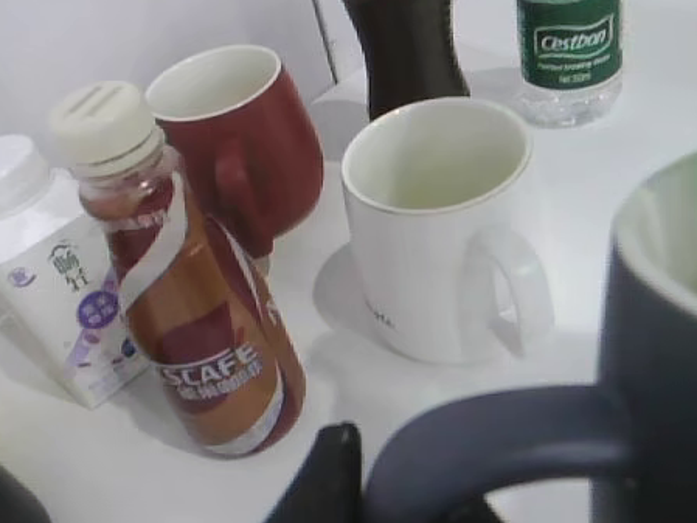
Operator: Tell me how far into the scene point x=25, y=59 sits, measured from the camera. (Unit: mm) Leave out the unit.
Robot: 412
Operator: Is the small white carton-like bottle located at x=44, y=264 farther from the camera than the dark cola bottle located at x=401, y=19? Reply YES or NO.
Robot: NO
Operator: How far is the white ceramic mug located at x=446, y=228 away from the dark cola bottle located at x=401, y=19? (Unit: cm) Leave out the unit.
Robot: 16.1
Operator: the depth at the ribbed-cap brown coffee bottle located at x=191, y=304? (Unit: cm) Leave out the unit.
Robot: 27.8
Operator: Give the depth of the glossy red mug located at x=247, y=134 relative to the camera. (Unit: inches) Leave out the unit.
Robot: 15.8
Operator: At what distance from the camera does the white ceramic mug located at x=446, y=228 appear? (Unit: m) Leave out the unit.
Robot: 0.292
